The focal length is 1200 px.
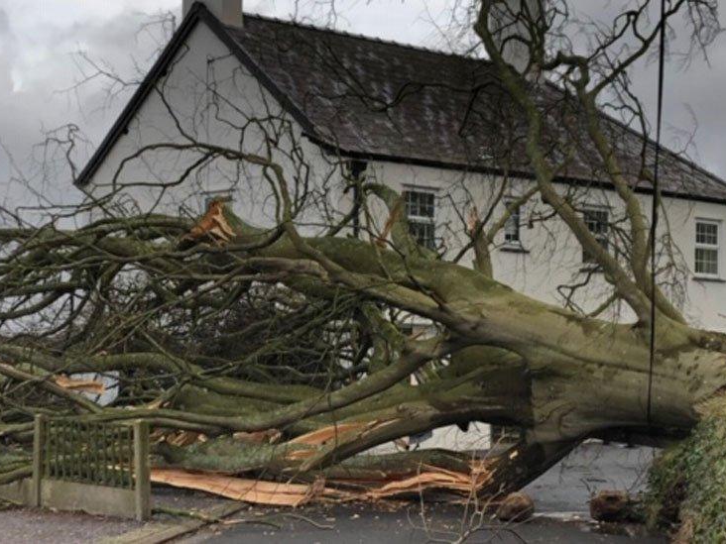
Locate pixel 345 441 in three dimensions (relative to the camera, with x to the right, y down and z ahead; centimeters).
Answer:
(-18, 174, 1227)

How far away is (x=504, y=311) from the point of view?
39.6ft

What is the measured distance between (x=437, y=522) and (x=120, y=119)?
653 inches

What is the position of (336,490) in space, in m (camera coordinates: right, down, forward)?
(-0.28, 2.31, 12.58)

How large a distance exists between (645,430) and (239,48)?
13290mm

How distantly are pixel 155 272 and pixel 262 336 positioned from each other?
2.05 meters

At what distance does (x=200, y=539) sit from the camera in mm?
10507

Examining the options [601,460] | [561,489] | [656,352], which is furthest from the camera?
[601,460]

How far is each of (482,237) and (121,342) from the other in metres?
4.57

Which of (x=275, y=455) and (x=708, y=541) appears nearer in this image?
(x=708, y=541)

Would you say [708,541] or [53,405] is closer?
[708,541]

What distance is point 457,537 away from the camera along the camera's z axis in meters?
10.6

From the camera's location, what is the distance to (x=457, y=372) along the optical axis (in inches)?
520

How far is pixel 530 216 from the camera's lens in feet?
51.7

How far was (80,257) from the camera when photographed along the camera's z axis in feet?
44.1

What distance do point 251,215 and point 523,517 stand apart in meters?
10.7

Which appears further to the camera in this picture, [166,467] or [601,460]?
[601,460]

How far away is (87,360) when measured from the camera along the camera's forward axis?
13273 mm

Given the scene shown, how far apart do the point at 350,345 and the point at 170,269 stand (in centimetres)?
272

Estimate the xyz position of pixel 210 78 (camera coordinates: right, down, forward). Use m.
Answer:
(-3.05, -3.87, 23.85)

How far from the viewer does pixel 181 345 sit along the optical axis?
1448 centimetres

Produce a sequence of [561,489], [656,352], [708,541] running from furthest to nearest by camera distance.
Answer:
[561,489] > [656,352] > [708,541]

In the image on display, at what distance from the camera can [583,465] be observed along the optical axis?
19.5m
